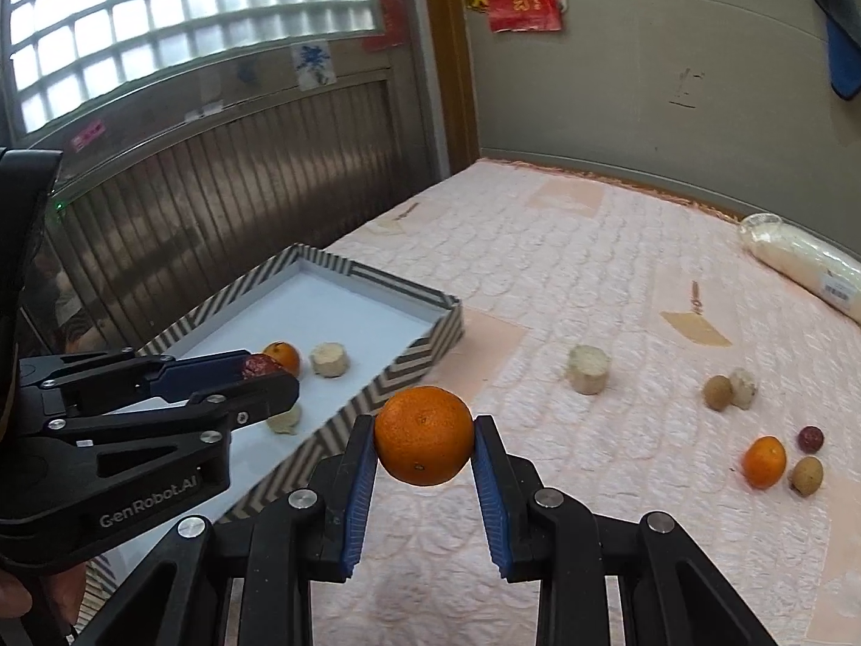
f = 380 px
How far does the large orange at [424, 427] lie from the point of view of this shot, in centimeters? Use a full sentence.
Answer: The large orange at [424, 427] sits 10.8 cm from the camera.
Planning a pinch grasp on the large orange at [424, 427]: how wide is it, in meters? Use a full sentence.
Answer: In reality, the large orange at [424, 427] is 0.031 m wide.
